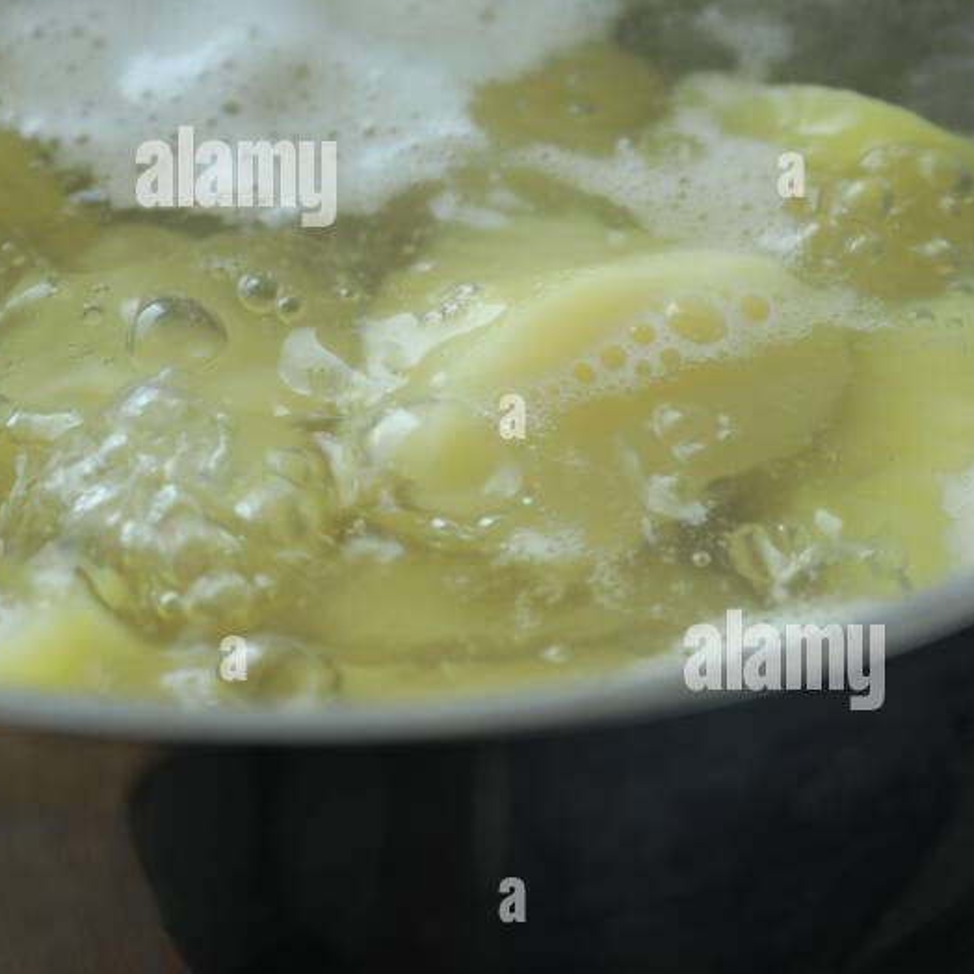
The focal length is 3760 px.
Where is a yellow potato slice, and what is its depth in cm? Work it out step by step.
Position in the image: (616, 391)
Opposite edges: (374, 460), (842, 333)
Apparent span = sqrt((842 - 374)**2 + (460 - 333)**2) = 485 px
Physical span ~ 5.1 cm
Distance from the camera = focal length * physical span / apparent span = 3760 * 5.1 / 485 = 39.5 cm
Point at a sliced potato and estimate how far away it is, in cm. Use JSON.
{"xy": [880, 186], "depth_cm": 43.9}
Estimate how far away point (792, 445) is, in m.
0.397
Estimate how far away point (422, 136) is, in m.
0.464
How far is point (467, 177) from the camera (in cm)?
45.6
